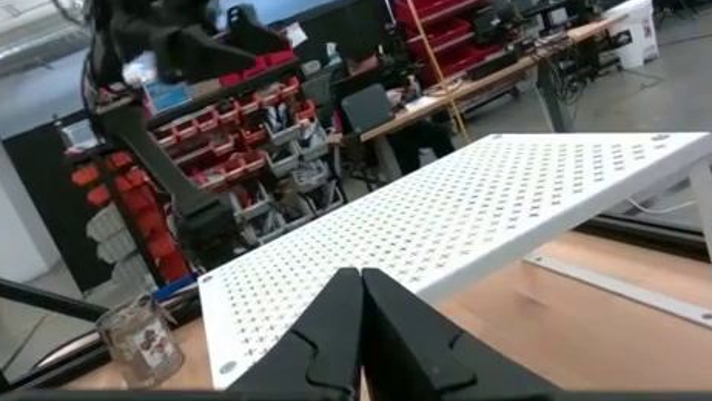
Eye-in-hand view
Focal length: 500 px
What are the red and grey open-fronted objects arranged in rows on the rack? Storage bins.
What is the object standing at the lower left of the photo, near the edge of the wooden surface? It is a glass jar or cup with a printed design on its side.
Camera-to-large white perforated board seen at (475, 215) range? Approx. 0.33 metres.
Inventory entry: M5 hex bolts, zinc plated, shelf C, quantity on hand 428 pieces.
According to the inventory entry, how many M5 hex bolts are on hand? There are 428 M5 hex bolts on hand.
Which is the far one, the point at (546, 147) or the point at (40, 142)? The point at (40, 142).
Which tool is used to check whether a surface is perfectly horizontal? A spirit level.
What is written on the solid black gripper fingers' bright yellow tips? The finger tips are black, not yellow.
